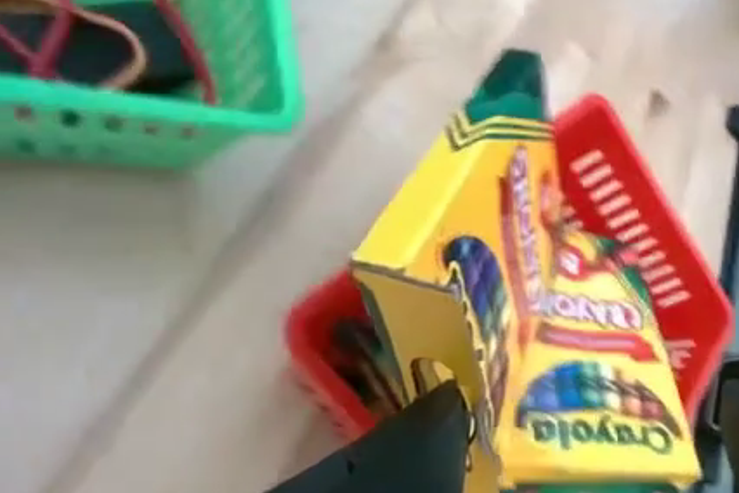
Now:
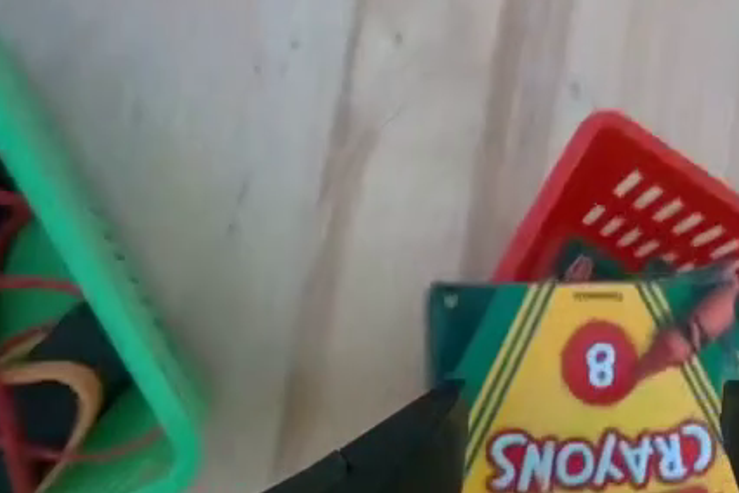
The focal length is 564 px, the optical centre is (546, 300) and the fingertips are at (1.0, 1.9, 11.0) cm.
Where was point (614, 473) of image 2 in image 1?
[588, 315]
